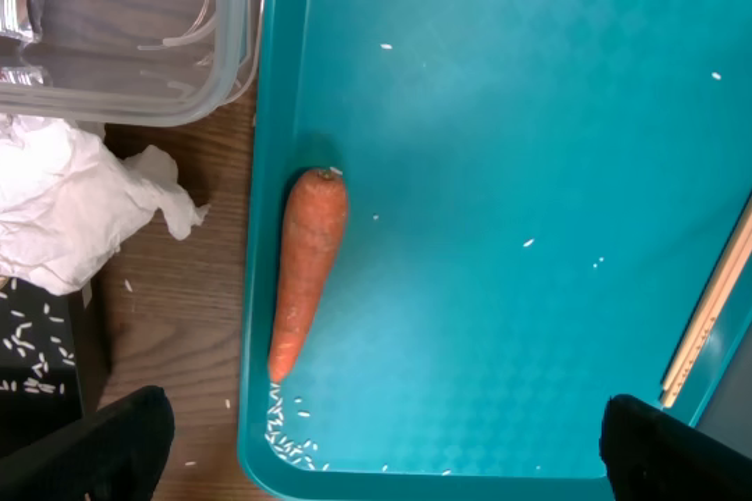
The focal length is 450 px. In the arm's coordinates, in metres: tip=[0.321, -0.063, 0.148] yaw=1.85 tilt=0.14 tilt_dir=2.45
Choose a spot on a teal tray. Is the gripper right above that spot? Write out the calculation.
Teal tray: at (546, 131)
Where the gripper would land: (352, 208)
Error right in the image ≈ 0.100 m
Error up in the image ≈ 0.039 m
Image right, in the arm's axes = (cos(yaw), sin(yaw)) = (cos(1.85), sin(1.85)) = (-0.276, 0.961)
Image up, in the arm's axes = (-sin(yaw), cos(yaw)) = (-0.961, -0.276)
Move = error right × image right + error up × image up = 0.100 × (-0.276, 0.961) + 0.039 × (-0.961, -0.276) = (-0.065, 0.085) m
Goal = tip + move = (0.321, -0.063) + (-0.065, 0.085) = (0.256, 0.022) m
Distance to move = √((-0.065)² + 0.085²) = 0.107 m
Lined up (within 0.02 m)? 0.107 ≥ 0.02, so no
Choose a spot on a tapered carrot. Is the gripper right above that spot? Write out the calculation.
Tapered carrot: at (318, 208)
Where the gripper would land: (352, 208)
Error right in the image ≈ -0.016 m
Error up in the image ≈ 0.008 m
Image right, in the arm's axes = (cos(yaw), sin(yaw)) = (cos(1.85), sin(1.85)) = (-0.276, 0.961)
Image up, in the arm's axes = (-sin(yaw), cos(yaw)) = (-0.961, -0.276)
Move = error right × image right + error up × image up = -0.016 × (-0.276, 0.961) + 0.008 × (-0.961, -0.276) = (-0.003, -0.018) m
Goal = tip + move = (0.321, -0.063) + (-0.003, -0.018) = (0.318, -0.081) m
Distance to move = √((-0.003)² + (-0.018)²) = 0.018 m
Lined up (within 0.02 m)? 0.018 < 0.02, so yes
